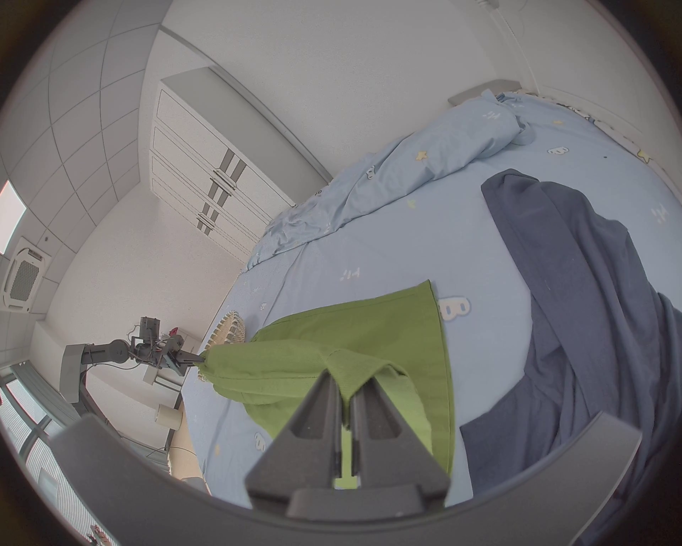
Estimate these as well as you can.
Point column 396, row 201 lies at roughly 470 mm from the camera.
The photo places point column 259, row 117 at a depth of 1164 mm.
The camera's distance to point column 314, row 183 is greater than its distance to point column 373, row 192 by 1005 mm.
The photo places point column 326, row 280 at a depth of 462 mm.
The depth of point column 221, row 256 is 2403 mm.
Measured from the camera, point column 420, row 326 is 230 mm away.
